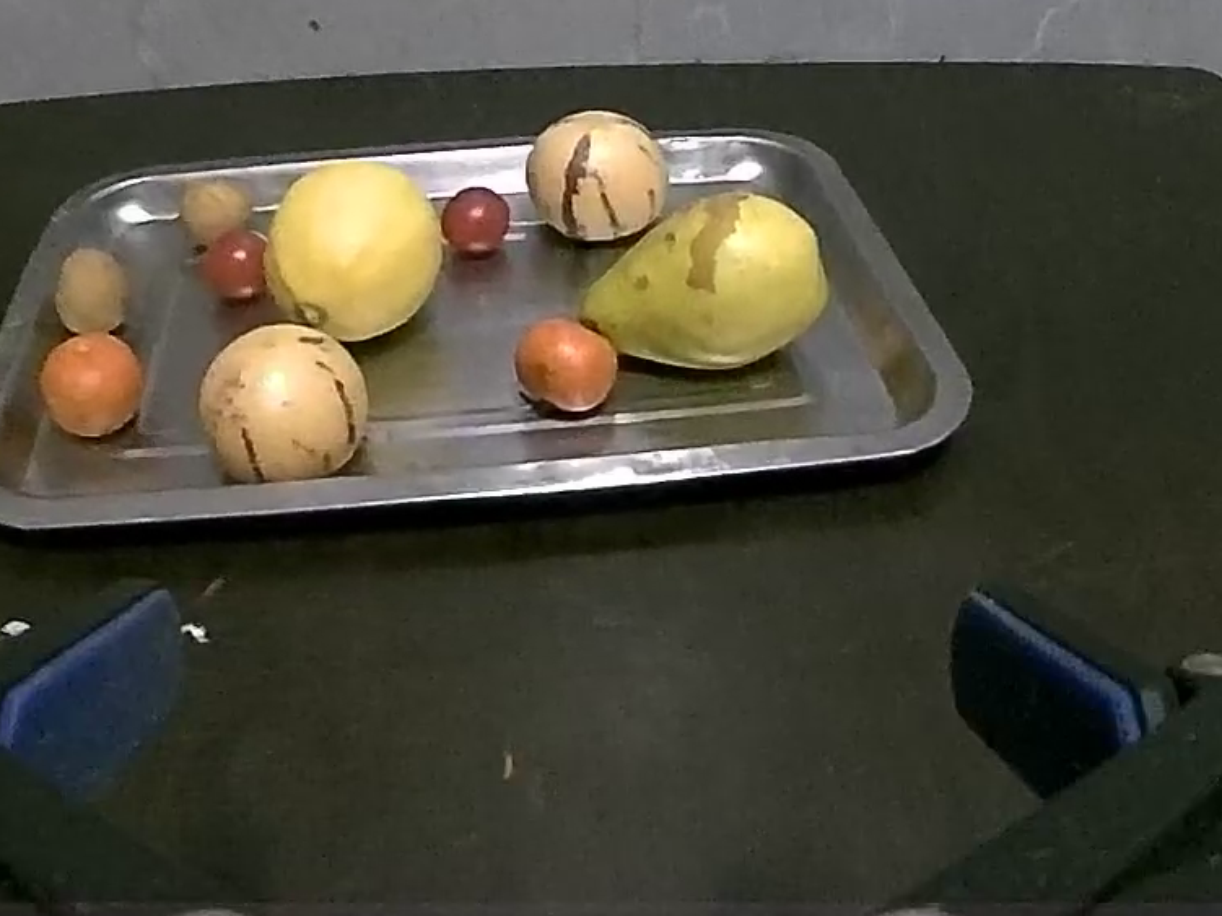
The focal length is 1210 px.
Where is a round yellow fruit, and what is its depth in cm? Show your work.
Location: (352, 239)
Opposite edges: (267, 251), (443, 251)
Span in the image = 443 - 267 = 176 px
Physical span ≈ 5.5 cm
Depth = focal length · physical span / span in the image = 1210 · 5.5 / 176 = 37.8 cm
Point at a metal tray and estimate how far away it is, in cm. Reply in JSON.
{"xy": [876, 379], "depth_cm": 37.3}
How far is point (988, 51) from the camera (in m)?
0.583
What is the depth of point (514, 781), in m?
0.259
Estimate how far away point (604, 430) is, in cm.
35.8
